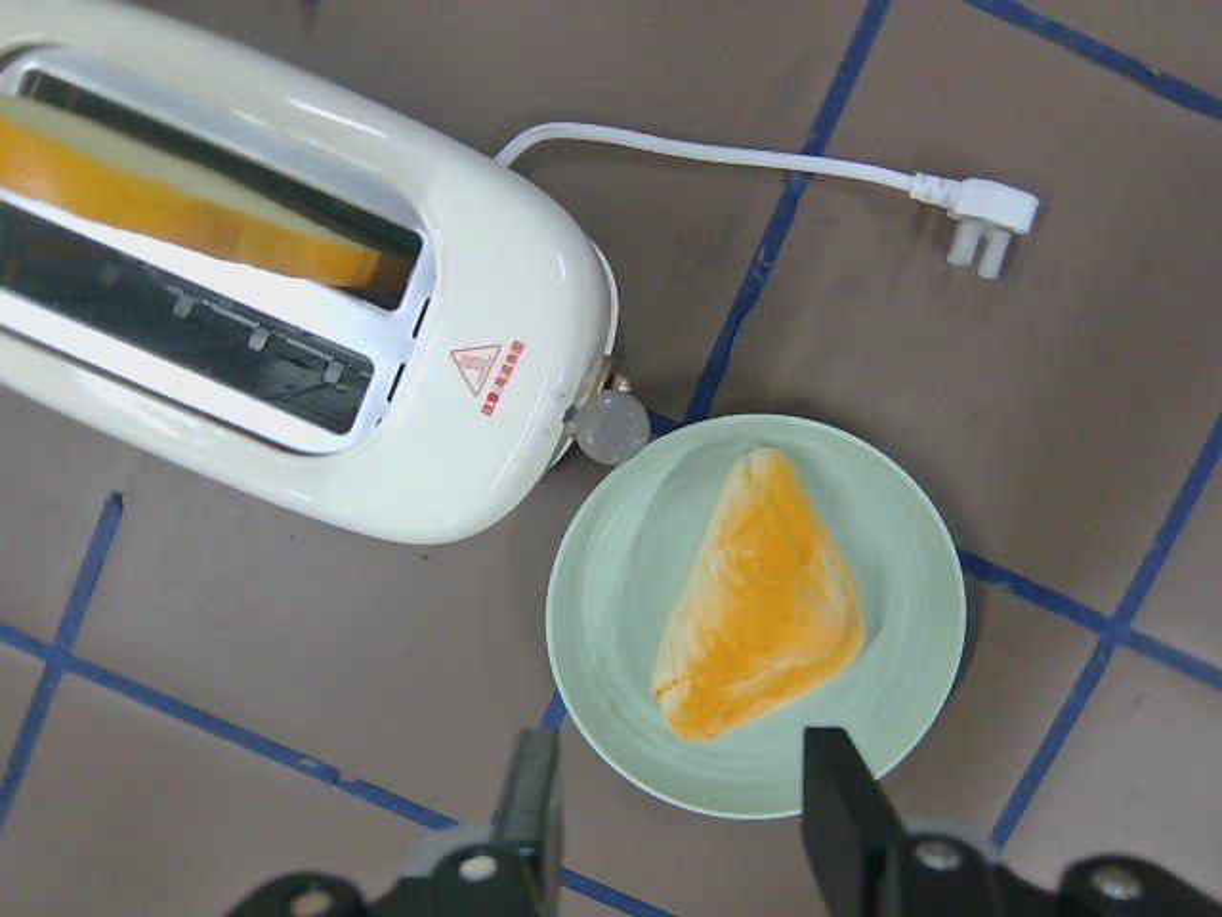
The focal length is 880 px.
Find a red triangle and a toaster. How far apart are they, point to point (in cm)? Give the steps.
Red triangle: at (472, 362), depth ≈ 27.1 cm
Toaster: at (392, 396), depth ≈ 27.9 cm
Gap across the image ≈ 2.8 cm
Depth gap = 27.9 − 27.1 = 0.8 cm
Straight-line distance = √(gap across the image² + depth gap²) = √(2.8² + 0.8²) = 2.9 cm
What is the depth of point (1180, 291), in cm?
42.1
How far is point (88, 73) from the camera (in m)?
0.27
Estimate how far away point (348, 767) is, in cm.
46.2
